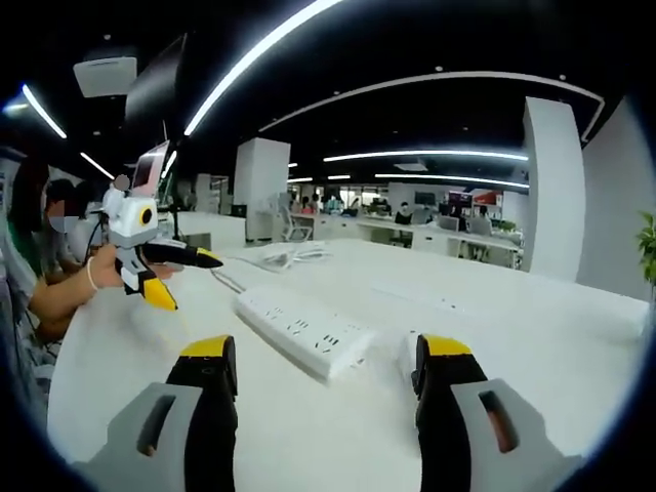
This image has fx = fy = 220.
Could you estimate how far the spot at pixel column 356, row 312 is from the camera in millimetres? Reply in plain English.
Close to 339 millimeters.
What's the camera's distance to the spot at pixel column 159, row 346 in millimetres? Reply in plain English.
About 190 millimeters from the camera.
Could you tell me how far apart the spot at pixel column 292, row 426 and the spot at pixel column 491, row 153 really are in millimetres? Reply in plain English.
They're about 4810 millimeters apart.
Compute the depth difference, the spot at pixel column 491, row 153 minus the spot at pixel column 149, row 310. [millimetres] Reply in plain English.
The spot at pixel column 491, row 153 is 2785 millimeters farther back.
